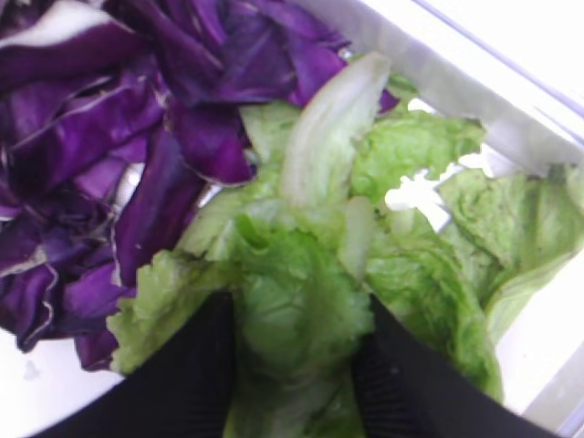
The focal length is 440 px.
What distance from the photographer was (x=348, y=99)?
0.11 m

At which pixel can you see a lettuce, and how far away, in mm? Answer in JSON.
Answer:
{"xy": [300, 300], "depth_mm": 97}

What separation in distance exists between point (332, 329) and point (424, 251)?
4.4 cm

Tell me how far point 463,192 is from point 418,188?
0.01 m

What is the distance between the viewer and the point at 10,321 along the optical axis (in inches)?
5.18

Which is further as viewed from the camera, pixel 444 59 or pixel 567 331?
pixel 567 331

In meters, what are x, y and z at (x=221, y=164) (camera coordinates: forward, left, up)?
(0.116, 0.019, 0.011)

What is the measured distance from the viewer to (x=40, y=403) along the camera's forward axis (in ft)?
0.50

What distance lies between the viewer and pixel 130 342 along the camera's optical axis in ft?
0.39

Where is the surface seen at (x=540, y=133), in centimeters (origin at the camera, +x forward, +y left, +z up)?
(10.6, -5.8, 1.7)

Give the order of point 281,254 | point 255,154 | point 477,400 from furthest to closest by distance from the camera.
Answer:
point 255,154 → point 281,254 → point 477,400

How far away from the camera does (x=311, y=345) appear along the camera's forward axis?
89 millimetres

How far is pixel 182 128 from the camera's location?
0.12m

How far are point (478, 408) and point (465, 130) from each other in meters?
0.07

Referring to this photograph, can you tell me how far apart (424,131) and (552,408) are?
9.7cm

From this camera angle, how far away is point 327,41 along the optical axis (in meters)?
0.12

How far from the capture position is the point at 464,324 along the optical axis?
111mm
